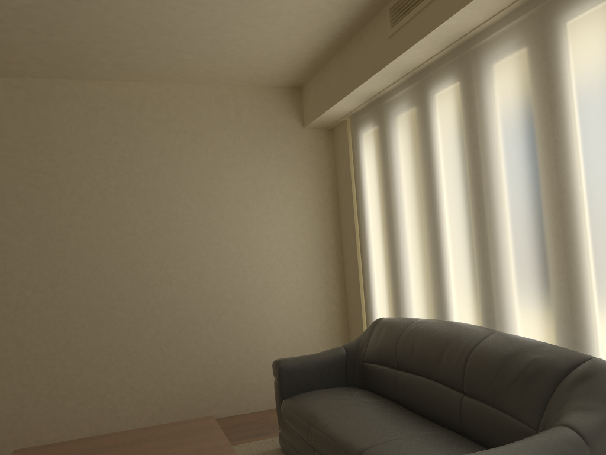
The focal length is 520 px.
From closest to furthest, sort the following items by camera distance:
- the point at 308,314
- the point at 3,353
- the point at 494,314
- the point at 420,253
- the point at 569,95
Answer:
the point at 569,95
the point at 494,314
the point at 420,253
the point at 3,353
the point at 308,314

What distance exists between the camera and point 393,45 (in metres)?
3.41

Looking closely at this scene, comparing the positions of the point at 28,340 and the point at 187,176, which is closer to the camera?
the point at 28,340

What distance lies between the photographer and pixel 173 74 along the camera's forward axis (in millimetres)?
4500

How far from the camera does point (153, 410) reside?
4.46 m

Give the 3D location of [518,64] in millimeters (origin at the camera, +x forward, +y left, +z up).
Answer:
(2767, -1134, 859)

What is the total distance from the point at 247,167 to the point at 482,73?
8.00 feet

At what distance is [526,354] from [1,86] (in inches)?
169

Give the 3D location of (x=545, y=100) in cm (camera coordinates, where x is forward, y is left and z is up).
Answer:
(261, -120, 63)

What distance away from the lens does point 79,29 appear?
3.52 metres

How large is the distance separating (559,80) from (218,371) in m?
3.53

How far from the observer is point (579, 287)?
2.47m

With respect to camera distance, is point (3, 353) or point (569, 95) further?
point (3, 353)

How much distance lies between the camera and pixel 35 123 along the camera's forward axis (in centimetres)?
432

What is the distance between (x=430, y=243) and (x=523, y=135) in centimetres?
110

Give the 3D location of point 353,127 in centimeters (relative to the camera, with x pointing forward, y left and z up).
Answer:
(469, -45, 89)

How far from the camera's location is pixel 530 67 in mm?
2685

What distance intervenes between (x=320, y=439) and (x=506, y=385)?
1062mm

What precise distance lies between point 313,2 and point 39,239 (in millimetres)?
2839

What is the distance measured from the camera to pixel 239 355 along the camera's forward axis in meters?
4.73

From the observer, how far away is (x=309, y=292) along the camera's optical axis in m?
5.00

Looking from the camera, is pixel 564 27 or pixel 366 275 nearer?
pixel 564 27

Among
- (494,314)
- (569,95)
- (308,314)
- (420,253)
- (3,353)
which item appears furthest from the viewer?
(308,314)
